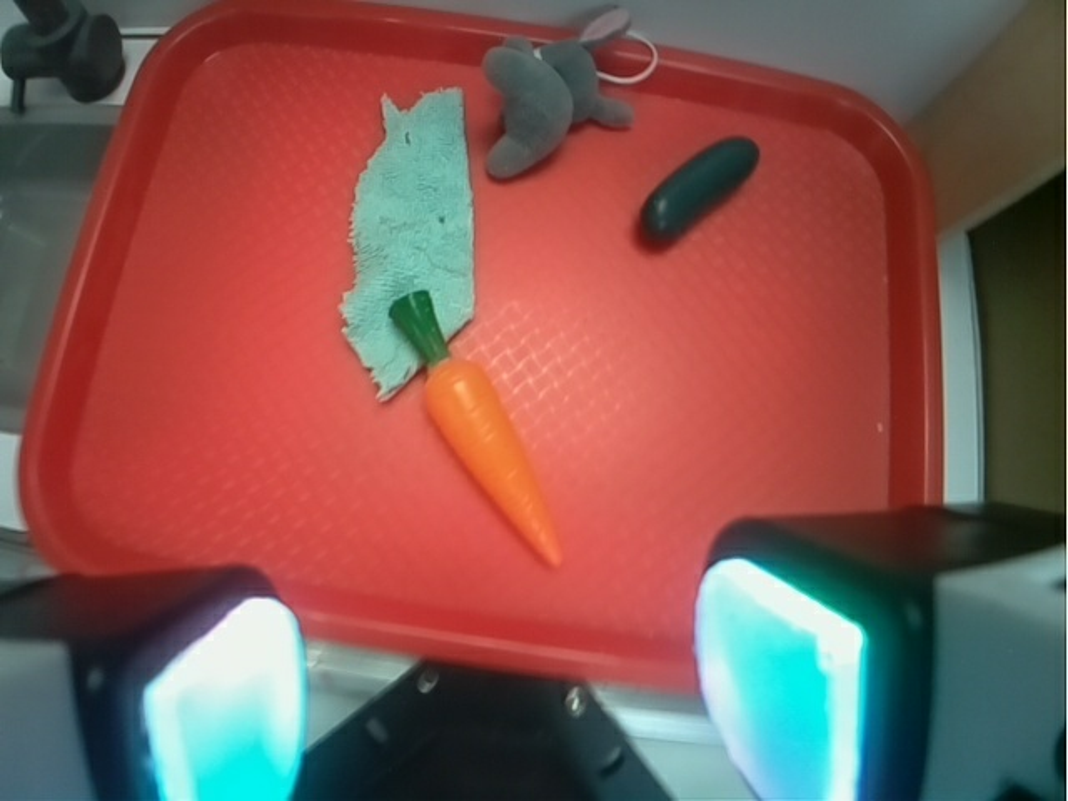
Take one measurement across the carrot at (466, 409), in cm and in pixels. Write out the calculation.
Real span ≈ 12.8 cm
Opposite edges: (401, 297), (557, 565)
Span in pixels = sqrt((557 - 401)^2 + (565 - 297)^2) = 310 px
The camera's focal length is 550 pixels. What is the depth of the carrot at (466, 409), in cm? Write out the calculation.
Depth = focal length * real span / span in pixels = 550 * 12.8 / 310 = 22.7 cm
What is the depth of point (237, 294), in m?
0.249
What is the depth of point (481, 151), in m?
0.267
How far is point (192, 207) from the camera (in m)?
0.255
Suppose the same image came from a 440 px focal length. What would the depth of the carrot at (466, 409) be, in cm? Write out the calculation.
Depth = focal length * real span / span in pixels = 440 * 12.8 / 310 = 18.2 cm
